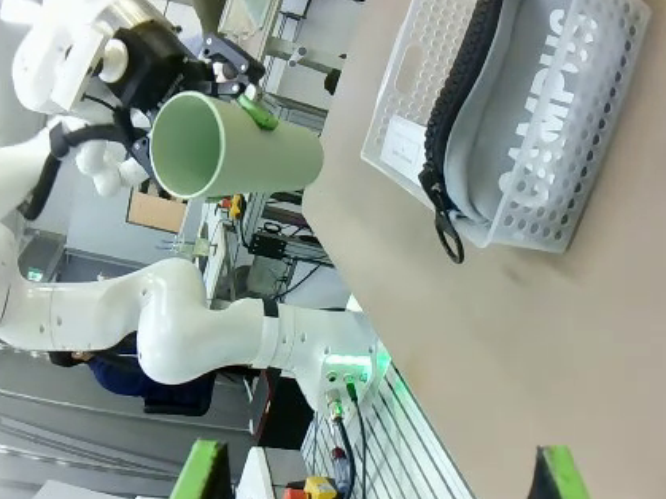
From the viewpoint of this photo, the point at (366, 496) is 0.91 meters away.
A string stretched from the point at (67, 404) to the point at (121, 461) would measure 0.62 meters.
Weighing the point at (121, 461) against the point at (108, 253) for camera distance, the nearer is the point at (121, 461).
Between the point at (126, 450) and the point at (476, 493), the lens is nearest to the point at (476, 493).
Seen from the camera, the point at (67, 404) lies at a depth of 3.64 meters.
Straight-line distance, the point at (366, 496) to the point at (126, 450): 3.06 meters.
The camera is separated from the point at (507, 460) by 0.46 meters.
